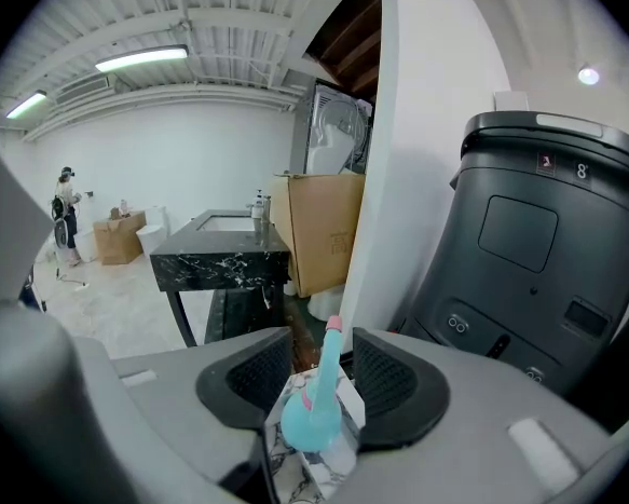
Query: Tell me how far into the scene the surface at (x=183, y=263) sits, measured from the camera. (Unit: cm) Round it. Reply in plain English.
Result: Approximately 48 centimeters.
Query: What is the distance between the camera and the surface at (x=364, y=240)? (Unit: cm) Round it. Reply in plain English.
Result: It's 52 centimeters away.
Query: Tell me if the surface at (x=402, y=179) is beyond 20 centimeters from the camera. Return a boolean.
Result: true
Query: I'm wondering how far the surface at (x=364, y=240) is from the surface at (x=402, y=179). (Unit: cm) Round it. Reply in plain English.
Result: Close to 23 centimeters.
